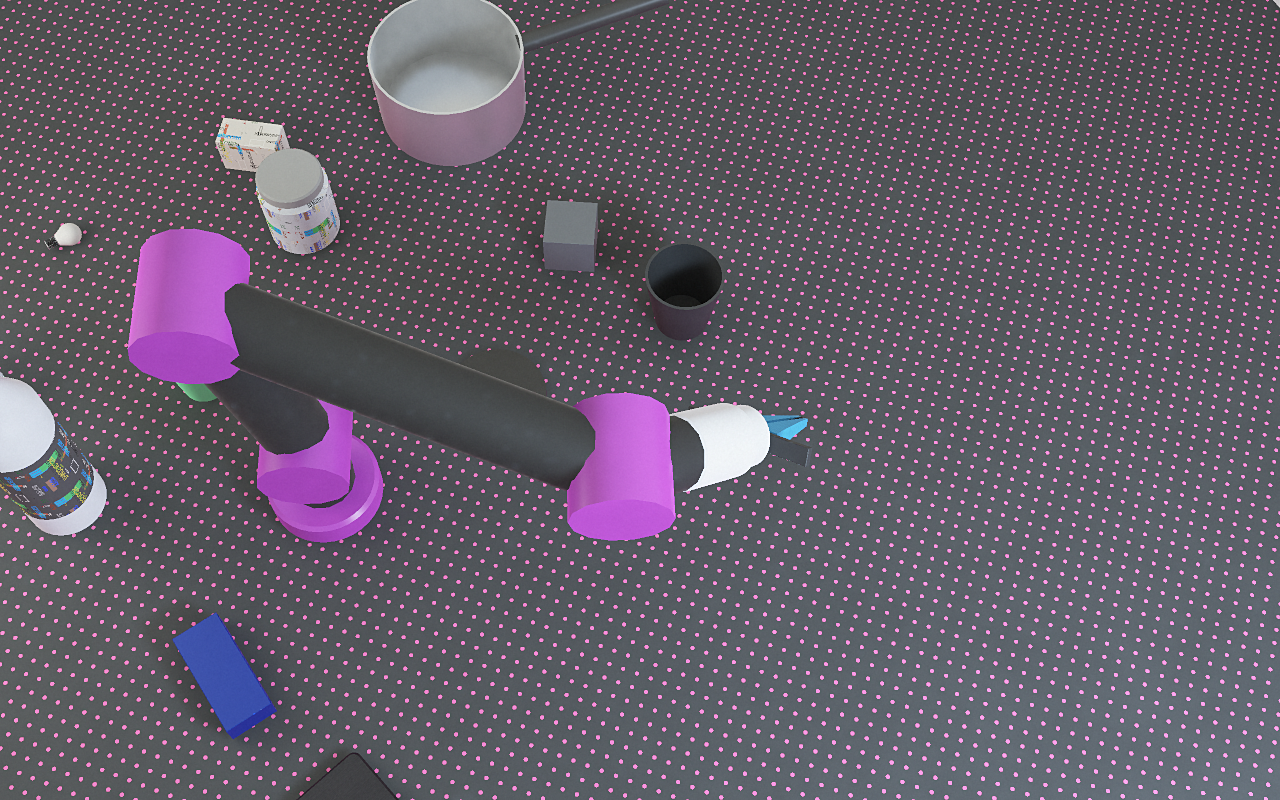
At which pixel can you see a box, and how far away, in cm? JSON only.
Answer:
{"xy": [248, 143], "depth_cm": 158.0}

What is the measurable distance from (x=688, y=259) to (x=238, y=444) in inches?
19.55

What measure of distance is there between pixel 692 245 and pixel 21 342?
709 mm

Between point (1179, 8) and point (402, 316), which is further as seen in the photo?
point (1179, 8)

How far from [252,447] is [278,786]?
34.5 centimetres

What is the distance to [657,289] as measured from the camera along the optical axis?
4.994 ft

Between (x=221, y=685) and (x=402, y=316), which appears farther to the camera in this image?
(x=402, y=316)

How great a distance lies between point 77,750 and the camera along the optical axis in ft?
4.352

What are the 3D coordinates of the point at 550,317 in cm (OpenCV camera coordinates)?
(-9.5, -8.8, 154.3)

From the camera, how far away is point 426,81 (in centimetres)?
168.0

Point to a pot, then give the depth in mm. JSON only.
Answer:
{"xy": [464, 73], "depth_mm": 1686}

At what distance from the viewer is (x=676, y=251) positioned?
149.6 cm

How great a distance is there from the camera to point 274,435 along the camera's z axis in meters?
1.256

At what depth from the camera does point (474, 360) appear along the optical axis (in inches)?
59.59

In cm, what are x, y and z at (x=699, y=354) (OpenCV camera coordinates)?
(6.3, -4.8, 152.6)

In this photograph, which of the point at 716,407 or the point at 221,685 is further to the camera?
the point at 221,685

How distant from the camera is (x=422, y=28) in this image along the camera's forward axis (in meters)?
1.656

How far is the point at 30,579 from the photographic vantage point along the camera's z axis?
1400mm

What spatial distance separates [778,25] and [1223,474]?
723 mm
